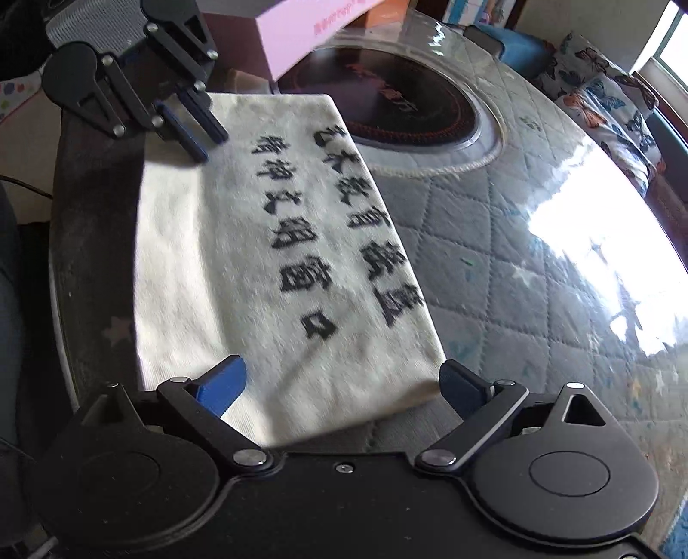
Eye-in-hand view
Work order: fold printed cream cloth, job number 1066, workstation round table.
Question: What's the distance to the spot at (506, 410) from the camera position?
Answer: 75mm

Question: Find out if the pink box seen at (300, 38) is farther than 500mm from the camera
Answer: no

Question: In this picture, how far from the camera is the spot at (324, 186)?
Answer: 208mm

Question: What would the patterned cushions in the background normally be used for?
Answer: Leaning or resting on

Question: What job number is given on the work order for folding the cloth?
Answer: 1066

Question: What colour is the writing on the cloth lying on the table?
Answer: Black

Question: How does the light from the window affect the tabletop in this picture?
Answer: It leaves a bright, washed-out glare on the right side of the shiny tabletop.

